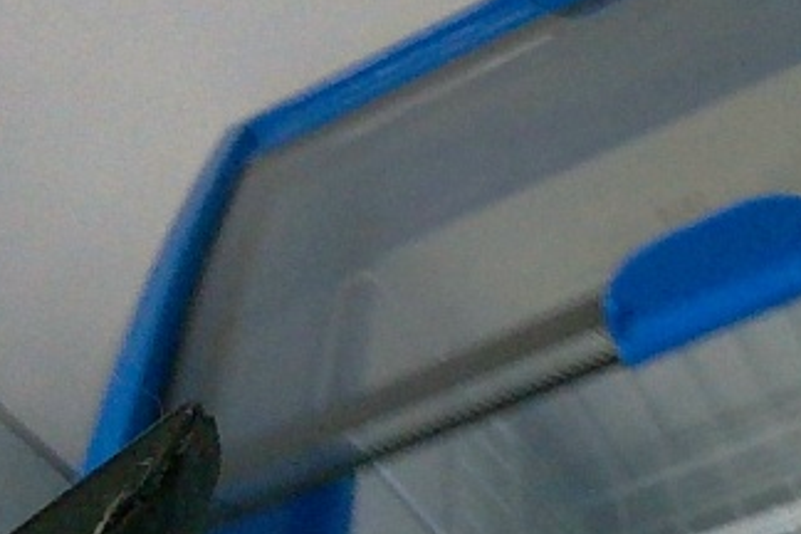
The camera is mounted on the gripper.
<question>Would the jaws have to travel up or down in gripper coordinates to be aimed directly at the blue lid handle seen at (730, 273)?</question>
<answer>Down</answer>
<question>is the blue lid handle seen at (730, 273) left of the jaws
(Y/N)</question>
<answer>N</answer>
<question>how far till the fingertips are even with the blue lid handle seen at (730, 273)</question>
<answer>Approx. 176 mm</answer>
